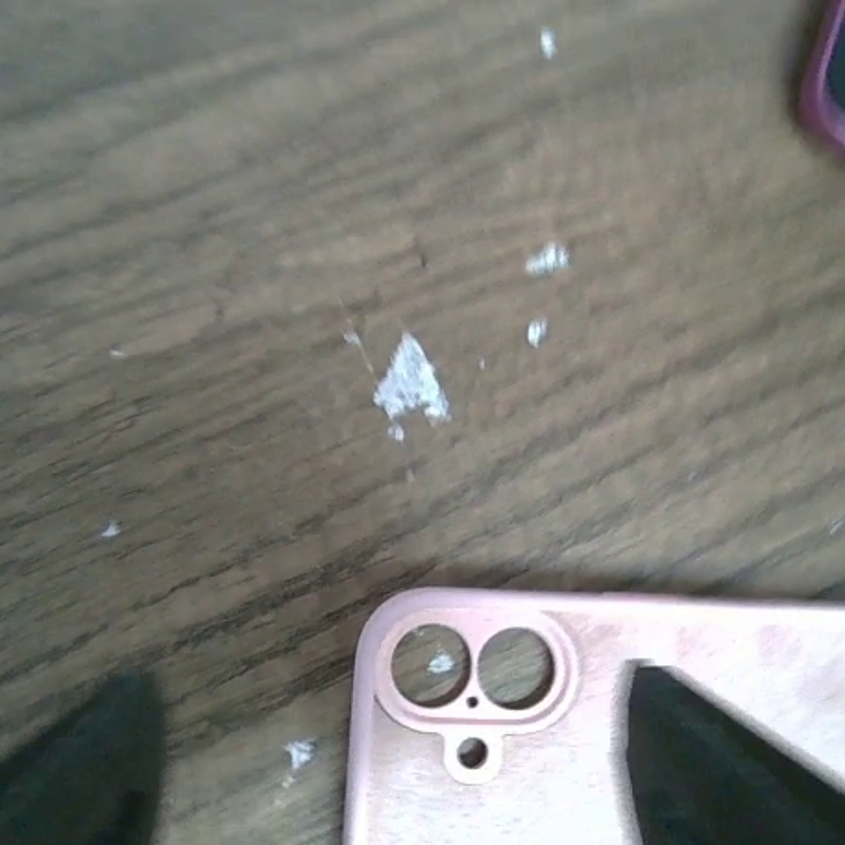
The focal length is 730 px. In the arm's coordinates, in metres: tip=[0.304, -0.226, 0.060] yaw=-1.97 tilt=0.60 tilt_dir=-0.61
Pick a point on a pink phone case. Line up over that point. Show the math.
Pink phone case: pixel (827, 119)
Going straight down, the gripper lands at: (357, 663)
Error right in the image ≈ 0.113 m
Error up in the image ≈ 0.125 m
Image right, in the arm's axes = (cos(yaw), sin(yaw)) = (cos(-1.97), sin(-1.97)) = (-0.389, -0.921)
Image up, in the arm's axes = (-sin(yaw), cos(yaw)) = (0.921, -0.389)
Move = error right · image right + error up · image up = 0.113 · (-0.389, -0.921) + 0.125 · (0.921, -0.389) = (0.071, -0.153) m
New position = tip + move = (0.304, -0.226) + (0.071, -0.153) = (0.375, -0.379) m
Length of the move = √(0.071² + (-0.153)²) = 0.169 m
Lined up before the move (within 0.02 m)? 0.169 ≥ 0.02, so no
